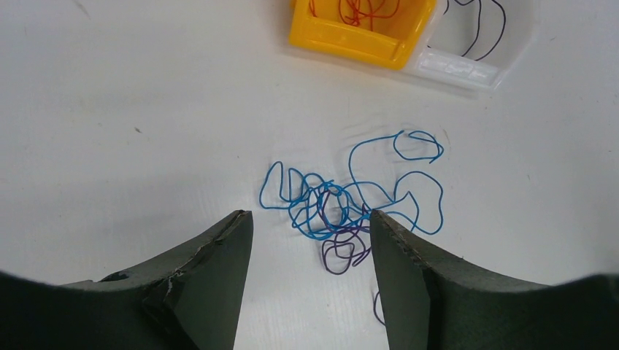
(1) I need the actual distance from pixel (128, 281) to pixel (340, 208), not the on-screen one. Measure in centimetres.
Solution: Approximately 26.4cm.
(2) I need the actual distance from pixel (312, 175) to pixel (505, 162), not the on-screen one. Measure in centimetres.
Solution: Approximately 24.6cm.
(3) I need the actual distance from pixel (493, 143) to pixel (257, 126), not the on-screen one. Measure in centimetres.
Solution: Approximately 28.3cm.
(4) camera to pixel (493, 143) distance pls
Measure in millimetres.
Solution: Around 377mm.
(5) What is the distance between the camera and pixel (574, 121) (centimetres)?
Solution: Roughly 41.6cm from the viewpoint.
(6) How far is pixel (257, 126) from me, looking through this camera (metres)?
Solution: It's about 0.308m away.
